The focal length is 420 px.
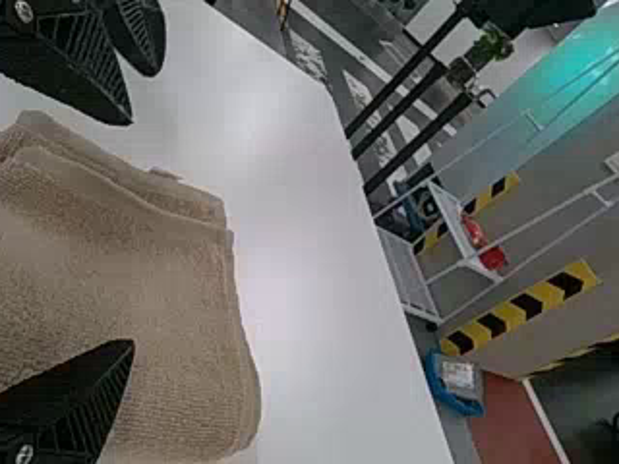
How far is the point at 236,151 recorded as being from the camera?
50.4 centimetres

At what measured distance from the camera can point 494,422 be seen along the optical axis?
2.127 meters

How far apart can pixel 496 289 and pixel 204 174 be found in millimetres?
1940

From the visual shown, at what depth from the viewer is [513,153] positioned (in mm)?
2273

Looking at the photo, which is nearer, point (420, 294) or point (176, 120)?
point (176, 120)

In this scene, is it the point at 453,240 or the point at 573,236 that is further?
the point at 453,240

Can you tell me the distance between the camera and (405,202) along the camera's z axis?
2780 millimetres

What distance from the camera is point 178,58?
54.8 centimetres

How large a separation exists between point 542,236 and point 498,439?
100.8 centimetres

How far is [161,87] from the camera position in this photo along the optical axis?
48.1cm

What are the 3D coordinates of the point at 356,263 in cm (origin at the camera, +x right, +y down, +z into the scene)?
(5.8, 3.9, 51.8)

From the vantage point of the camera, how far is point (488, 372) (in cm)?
242.1

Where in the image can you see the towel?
(105, 281)

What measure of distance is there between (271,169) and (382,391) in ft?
0.947

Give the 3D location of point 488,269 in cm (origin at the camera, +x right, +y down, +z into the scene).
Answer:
(82.0, 17.3, 194.2)

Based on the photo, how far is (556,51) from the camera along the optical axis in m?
2.382

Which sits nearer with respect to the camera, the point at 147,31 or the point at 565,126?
the point at 147,31

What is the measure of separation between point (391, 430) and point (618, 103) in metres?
2.188
